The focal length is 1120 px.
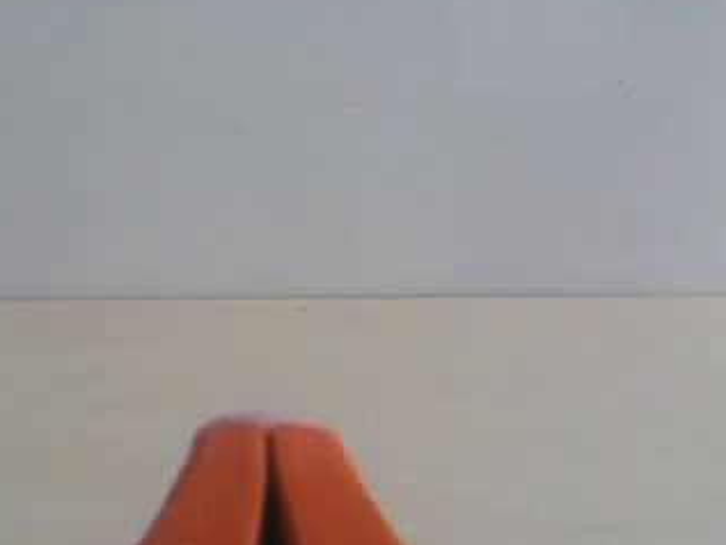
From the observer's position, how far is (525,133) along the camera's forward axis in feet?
2.29

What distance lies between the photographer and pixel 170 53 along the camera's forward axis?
0.61m

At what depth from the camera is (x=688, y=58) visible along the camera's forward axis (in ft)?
2.27

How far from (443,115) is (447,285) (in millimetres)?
134

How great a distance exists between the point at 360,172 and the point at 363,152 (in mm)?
15

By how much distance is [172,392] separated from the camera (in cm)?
63.9

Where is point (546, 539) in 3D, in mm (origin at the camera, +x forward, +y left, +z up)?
(600, -93, -136)

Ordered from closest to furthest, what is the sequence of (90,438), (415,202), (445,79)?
(90,438), (445,79), (415,202)

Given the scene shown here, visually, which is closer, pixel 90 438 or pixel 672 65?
pixel 90 438

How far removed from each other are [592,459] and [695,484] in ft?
0.18

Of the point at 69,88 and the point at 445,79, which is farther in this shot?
the point at 445,79

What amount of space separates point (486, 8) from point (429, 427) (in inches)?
9.43

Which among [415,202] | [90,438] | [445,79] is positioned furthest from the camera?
[415,202]

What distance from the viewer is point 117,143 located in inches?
24.88

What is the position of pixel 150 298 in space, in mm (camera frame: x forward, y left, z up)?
(703, 134, -17)

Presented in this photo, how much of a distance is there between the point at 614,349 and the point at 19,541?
15.52 inches

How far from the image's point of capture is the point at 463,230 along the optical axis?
2.409 ft

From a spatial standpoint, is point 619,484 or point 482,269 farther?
point 482,269

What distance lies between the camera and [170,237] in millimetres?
681

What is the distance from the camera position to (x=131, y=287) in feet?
2.29

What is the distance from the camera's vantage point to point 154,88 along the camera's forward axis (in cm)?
61.7

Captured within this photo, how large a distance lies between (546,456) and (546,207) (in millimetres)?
170

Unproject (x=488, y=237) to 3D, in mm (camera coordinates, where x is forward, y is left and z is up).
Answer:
(744, -81, 23)
